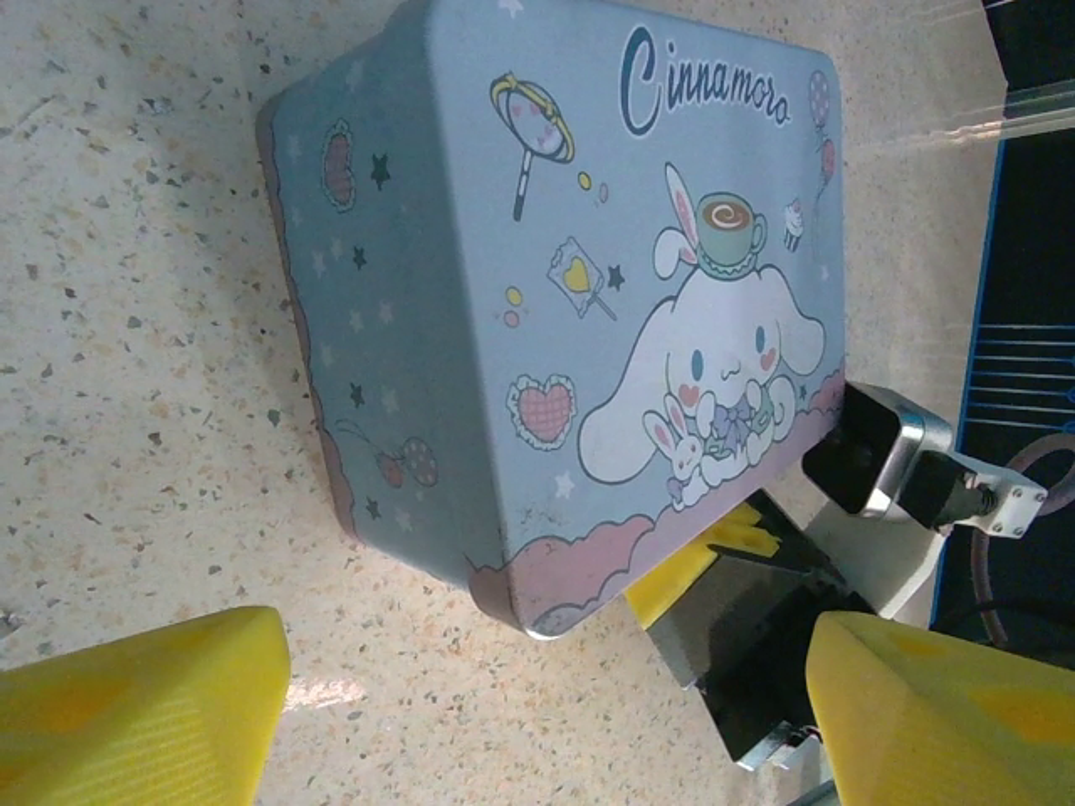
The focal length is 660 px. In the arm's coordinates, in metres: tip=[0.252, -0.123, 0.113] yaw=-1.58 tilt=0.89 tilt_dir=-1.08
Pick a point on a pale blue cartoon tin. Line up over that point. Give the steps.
Pale blue cartoon tin: pixel (504, 269)
Going straight down, the gripper lands at: (246, 513)
Gap right in the image ≈ 0.019 m
Gap up in the image ≈ 0.056 m
Image right, in the arm's axes = (cos(yaw), sin(yaw)) = (cos(-1.58), sin(-1.58)) = (-0.009, -1.000)
Image up, in the arm's axes = (-sin(yaw), cos(yaw)) = (1.000, -0.009)
Move = gap right × image right + gap up × image up = 0.019 × (-0.009, -1.000) + 0.056 × (1.000, -0.009) = (0.056, -0.020) m
New position = tip + move = (0.252, -0.123) + (0.056, -0.020) = (0.308, -0.143) m
Distance to move = √(0.056² + (-0.020)²) = 0.059 m
Already lined up (within 0.02 m)? 0.059 ≥ 0.02, so no
